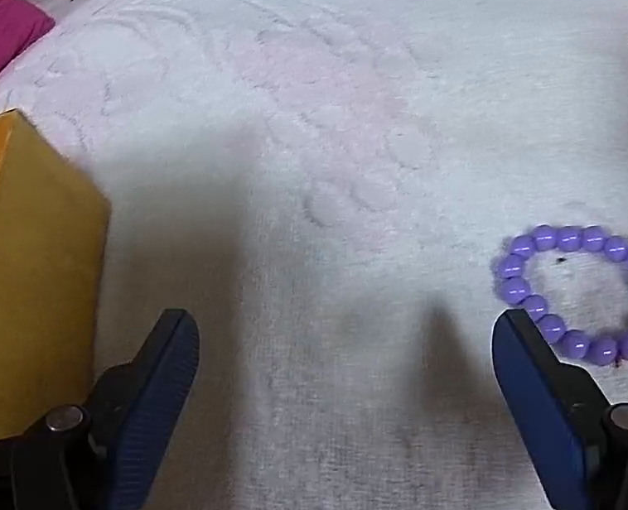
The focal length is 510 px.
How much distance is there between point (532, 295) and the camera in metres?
0.149

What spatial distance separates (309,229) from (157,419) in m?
0.101

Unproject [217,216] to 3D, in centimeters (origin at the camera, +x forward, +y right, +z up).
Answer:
(18.9, -3.6, 1.4)

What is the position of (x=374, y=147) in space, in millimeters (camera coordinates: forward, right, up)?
(191, 23, 41)

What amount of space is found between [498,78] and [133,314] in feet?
0.555

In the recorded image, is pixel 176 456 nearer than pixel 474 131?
Yes

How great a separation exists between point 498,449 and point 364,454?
1.47 inches

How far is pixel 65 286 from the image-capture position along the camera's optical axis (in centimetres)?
16.1

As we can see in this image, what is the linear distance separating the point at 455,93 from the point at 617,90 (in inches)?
2.73

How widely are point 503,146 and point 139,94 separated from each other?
6.92 inches

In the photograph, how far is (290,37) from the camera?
22.8 centimetres

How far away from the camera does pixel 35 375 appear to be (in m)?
0.136

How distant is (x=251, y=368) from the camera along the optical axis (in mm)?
157

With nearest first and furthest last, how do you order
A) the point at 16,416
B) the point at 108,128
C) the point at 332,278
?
the point at 16,416, the point at 332,278, the point at 108,128

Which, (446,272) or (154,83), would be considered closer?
(446,272)

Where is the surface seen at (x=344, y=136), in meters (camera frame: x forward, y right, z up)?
(0.196, 0.012, 0.046)

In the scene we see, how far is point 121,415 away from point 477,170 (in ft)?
0.479

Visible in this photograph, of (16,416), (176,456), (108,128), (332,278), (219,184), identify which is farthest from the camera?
(108,128)

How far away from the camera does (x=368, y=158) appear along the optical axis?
0.620 feet

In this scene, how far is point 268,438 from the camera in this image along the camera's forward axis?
0.144 metres

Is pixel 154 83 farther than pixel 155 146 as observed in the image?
Yes

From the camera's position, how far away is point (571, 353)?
0.137 m

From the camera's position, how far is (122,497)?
2.83 inches
